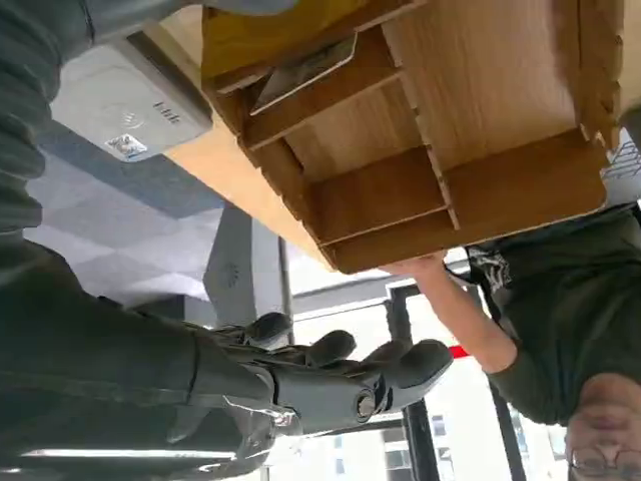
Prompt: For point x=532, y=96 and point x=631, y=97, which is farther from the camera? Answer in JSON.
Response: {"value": "point x=631, y=97"}

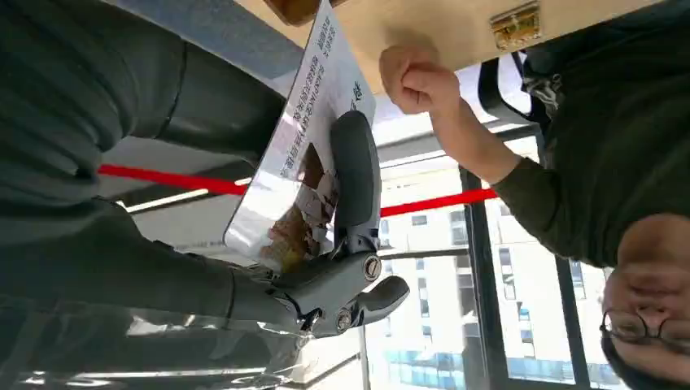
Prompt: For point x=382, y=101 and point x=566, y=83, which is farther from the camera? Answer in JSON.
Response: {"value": "point x=382, y=101"}

